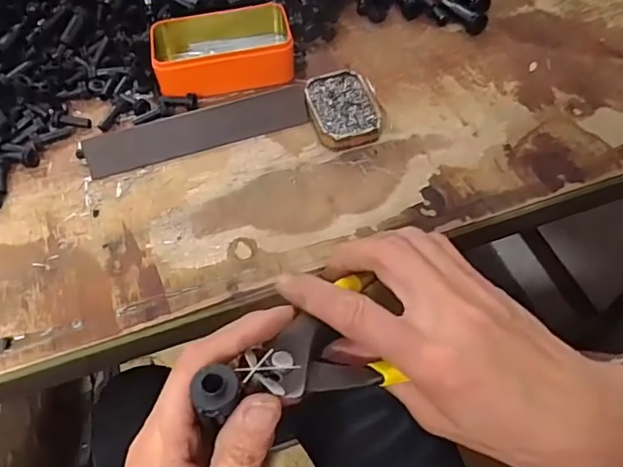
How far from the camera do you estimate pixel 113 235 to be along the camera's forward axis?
1.533 feet

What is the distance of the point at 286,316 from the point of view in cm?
23.7

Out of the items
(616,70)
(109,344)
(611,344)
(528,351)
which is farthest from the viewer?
(611,344)

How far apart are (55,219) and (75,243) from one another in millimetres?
35

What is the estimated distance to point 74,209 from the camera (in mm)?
481

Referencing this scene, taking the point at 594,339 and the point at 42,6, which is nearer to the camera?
the point at 42,6

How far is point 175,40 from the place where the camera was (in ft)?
1.868

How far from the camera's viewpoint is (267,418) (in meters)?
0.209

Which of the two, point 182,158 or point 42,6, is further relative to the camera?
point 42,6

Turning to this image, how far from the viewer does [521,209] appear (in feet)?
1.567

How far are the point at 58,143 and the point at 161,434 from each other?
408 millimetres

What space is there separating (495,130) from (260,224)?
239 millimetres

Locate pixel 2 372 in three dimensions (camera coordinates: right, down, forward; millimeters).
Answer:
(-238, 107, 400)

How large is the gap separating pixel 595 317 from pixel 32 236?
89.4cm

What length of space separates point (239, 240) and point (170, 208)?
75 millimetres

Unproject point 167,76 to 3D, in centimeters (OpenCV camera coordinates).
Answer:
(-14.6, -16.0, 53.9)

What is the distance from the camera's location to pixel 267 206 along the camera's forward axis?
0.480 metres

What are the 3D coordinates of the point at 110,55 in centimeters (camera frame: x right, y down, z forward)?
(-22.0, -19.6, 57.7)

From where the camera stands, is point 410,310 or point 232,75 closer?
point 410,310

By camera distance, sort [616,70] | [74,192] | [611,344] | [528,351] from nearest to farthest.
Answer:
1. [528,351]
2. [74,192]
3. [616,70]
4. [611,344]

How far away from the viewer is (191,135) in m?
0.522

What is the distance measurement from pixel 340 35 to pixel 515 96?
0.197 metres

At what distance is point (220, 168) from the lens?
506 mm
